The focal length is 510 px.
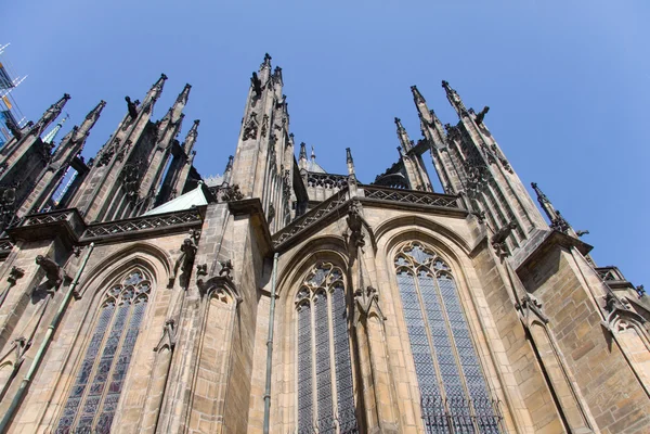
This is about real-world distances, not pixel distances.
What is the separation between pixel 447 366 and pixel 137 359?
21.0ft

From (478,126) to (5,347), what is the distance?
17215 millimetres

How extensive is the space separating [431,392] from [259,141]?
929 centimetres

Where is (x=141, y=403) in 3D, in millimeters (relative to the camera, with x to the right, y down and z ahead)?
(-3538, 3580, 9773)

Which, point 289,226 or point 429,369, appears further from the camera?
point 289,226

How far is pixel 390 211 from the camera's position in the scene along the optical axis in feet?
41.1

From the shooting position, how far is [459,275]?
11453 mm

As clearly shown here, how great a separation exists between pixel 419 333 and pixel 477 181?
968 cm

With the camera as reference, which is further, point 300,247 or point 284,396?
point 300,247

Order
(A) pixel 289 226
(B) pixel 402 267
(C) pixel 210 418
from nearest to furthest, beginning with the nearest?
(C) pixel 210 418 < (B) pixel 402 267 < (A) pixel 289 226

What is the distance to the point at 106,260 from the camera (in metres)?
13.3

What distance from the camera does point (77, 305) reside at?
12203 millimetres

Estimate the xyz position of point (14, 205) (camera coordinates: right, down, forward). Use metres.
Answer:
(-12.79, -0.47, 20.91)

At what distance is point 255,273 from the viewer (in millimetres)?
11750

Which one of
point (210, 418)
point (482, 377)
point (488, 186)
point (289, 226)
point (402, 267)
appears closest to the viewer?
point (210, 418)

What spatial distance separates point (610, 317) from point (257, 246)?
7.86 metres

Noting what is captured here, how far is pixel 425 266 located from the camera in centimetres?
1164

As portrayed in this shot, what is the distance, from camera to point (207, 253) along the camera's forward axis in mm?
10492

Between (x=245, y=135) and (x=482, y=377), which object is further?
(x=245, y=135)

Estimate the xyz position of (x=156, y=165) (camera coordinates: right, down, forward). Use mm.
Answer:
(-7394, -2259, 22266)

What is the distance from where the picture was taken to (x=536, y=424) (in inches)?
332

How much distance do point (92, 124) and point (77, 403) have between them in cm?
1861

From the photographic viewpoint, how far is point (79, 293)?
12430 mm
